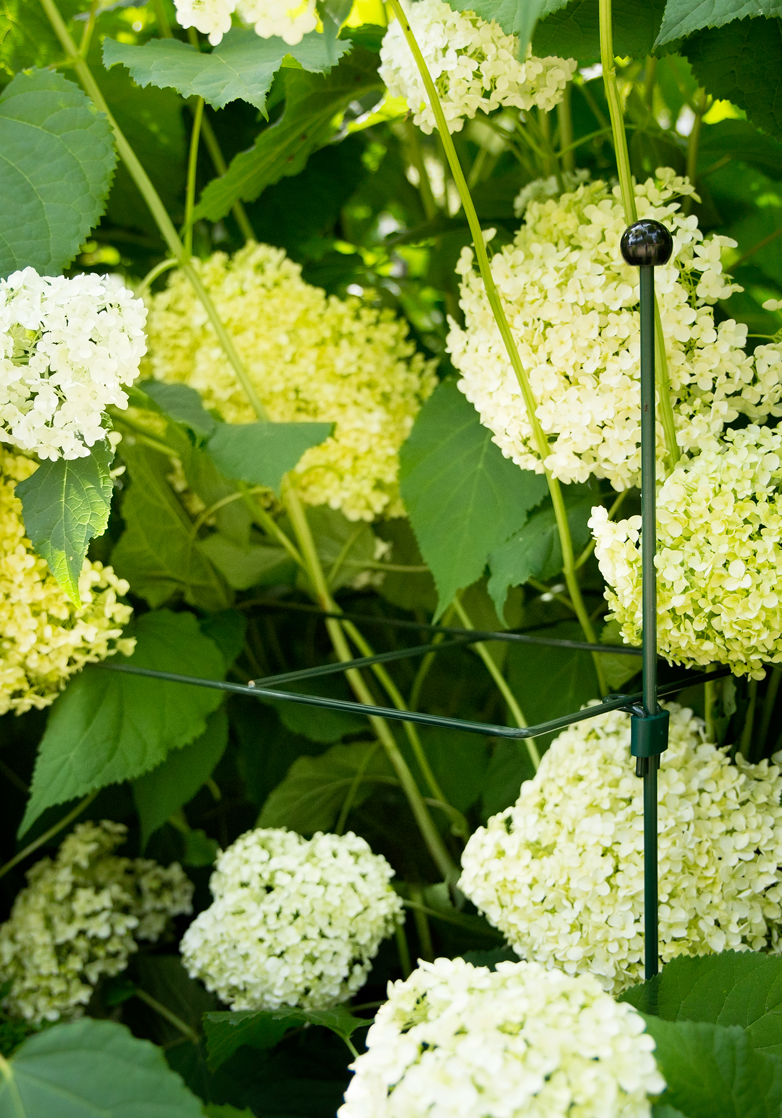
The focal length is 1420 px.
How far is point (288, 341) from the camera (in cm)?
115.4
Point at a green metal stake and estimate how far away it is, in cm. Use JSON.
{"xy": [648, 718], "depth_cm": 84.8}
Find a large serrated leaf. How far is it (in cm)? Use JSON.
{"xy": [219, 67], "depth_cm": 93.1}
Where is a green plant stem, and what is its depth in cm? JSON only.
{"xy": [363, 689], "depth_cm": 118.3}
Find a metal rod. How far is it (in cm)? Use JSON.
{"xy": [408, 714], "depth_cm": 85.2}
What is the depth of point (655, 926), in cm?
86.3
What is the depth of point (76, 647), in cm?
101.7
